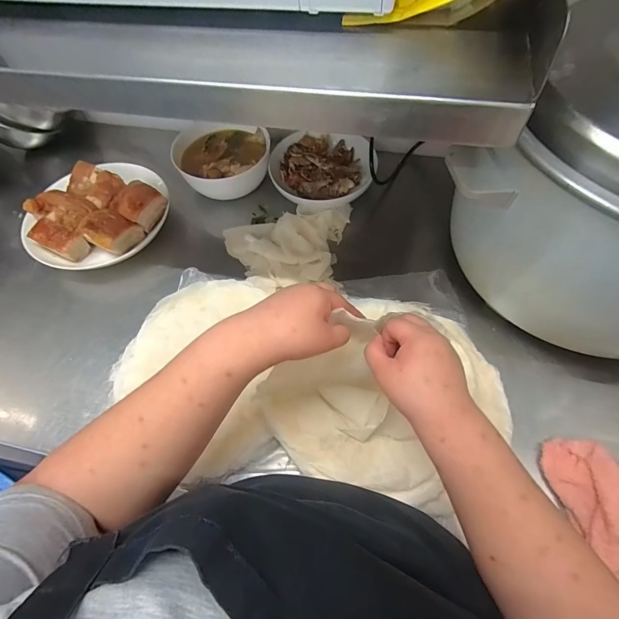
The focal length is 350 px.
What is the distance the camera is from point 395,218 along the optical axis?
2.380 ft

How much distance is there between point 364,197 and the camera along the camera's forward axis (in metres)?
0.703

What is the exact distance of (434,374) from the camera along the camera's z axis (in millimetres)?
314

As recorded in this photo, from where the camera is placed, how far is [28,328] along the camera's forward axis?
586 millimetres

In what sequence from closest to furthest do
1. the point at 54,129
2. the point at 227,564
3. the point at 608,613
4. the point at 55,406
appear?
the point at 227,564
the point at 608,613
the point at 55,406
the point at 54,129

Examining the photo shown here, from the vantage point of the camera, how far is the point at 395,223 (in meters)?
0.728

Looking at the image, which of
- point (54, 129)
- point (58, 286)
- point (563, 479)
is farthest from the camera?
point (54, 129)

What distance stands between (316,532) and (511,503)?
16.5 cm

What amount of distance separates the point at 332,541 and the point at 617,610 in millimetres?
205

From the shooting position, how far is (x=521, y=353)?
0.520 metres

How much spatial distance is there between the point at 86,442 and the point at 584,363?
0.619 m

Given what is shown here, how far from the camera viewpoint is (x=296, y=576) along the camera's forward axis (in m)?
0.191

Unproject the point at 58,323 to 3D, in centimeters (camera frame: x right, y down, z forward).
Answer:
(-42.2, 2.4, 58.8)

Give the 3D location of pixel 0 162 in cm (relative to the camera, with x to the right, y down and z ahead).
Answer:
(-66.6, -31.6, 75.4)

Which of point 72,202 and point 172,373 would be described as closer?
point 172,373

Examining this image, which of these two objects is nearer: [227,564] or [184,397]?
[227,564]

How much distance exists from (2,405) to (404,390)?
0.582 meters

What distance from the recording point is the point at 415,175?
27.56 inches

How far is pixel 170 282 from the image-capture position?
0.646 m

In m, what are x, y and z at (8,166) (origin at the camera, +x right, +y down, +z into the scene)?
(-0.666, -0.317, 0.773)

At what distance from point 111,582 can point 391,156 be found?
28.72 inches

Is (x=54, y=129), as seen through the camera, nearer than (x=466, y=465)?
No

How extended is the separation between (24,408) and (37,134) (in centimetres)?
61.3
